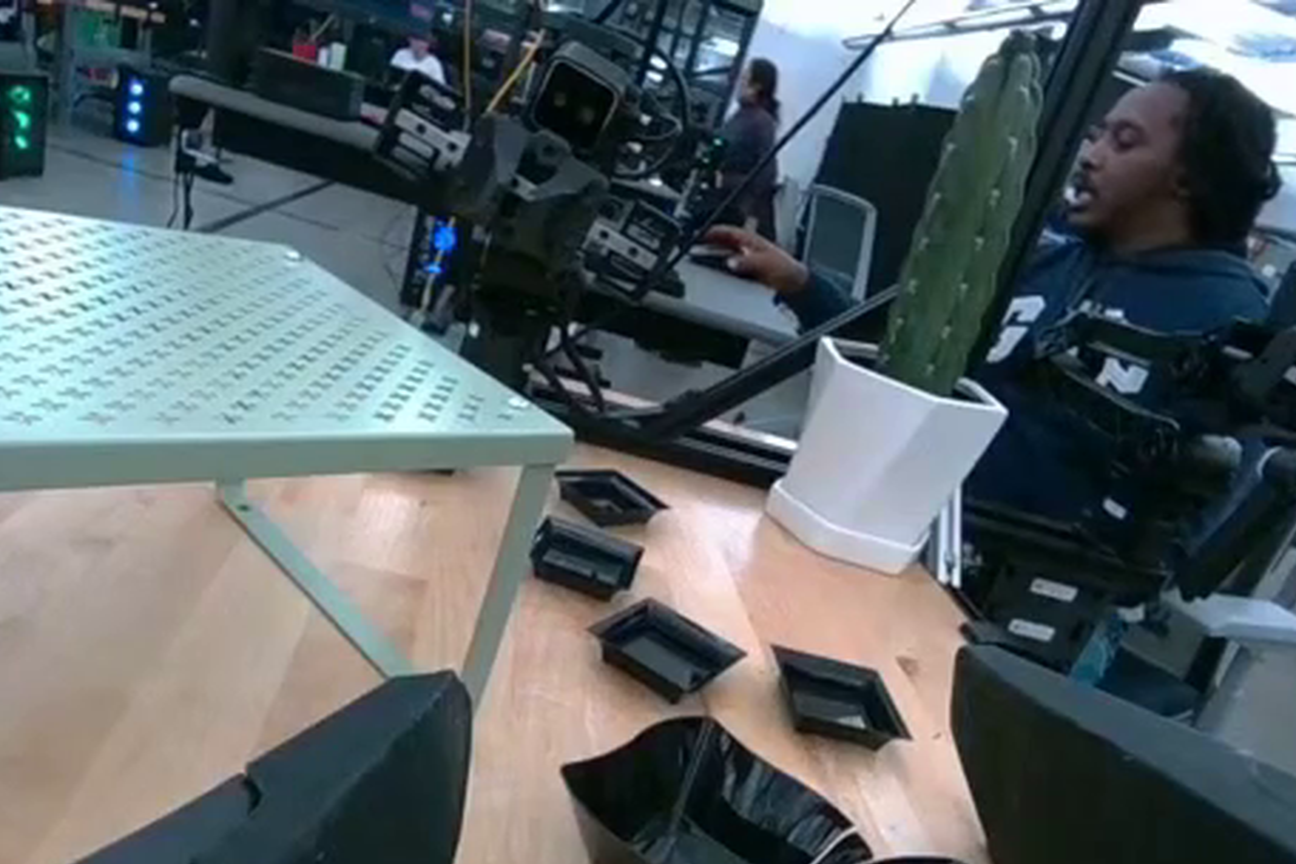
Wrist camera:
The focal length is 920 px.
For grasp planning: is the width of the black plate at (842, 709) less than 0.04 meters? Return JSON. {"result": false}
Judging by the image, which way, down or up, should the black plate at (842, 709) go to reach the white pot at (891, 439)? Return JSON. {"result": "up"}
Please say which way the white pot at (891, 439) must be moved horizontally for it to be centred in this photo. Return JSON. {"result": "left"}
